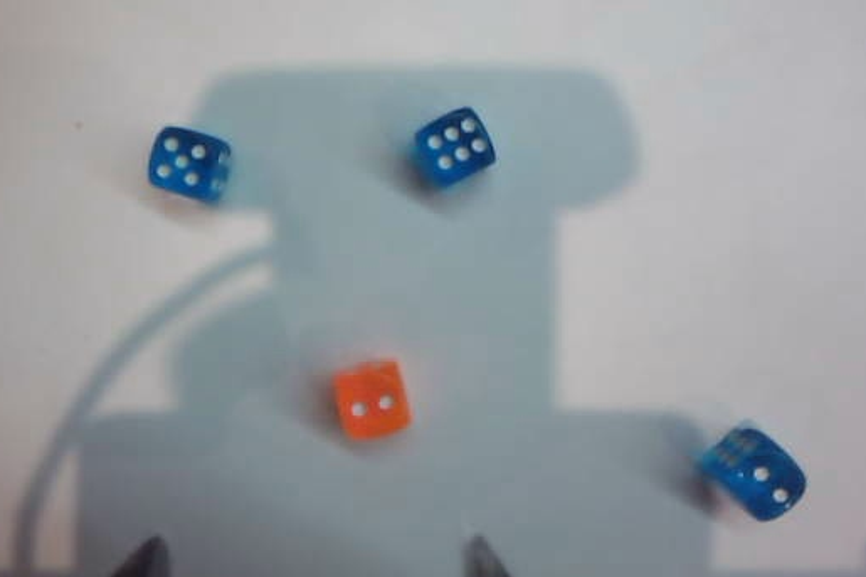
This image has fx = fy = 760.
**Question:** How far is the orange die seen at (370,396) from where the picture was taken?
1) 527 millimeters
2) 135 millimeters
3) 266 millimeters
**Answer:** 2)

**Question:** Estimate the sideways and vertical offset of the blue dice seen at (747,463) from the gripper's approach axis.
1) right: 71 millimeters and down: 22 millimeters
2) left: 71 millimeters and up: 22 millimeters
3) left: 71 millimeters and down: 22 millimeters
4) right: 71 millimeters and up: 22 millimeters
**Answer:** 1)

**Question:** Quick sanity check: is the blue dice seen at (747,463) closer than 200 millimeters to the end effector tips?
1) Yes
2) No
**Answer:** 1)

